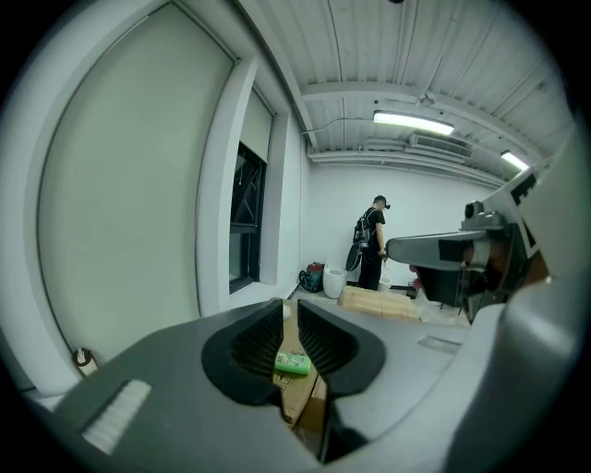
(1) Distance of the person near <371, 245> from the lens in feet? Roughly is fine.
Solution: Roughly 6 feet from the viewpoint.
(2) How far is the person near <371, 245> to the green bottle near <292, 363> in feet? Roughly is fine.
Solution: It comes to 6 feet.
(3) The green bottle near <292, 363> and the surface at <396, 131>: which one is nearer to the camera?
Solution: That would be the green bottle near <292, 363>.
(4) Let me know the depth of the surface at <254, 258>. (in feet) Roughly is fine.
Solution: The surface at <254, 258> sits about 5 feet away.
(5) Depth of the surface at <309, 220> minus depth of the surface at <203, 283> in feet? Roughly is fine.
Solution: Something like 7 feet.
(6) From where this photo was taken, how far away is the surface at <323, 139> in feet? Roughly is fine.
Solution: Roughly 8 feet.
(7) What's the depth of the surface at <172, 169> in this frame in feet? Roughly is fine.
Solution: It's 2 feet away.
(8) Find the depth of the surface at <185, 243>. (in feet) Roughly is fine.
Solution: Approximately 2 feet.
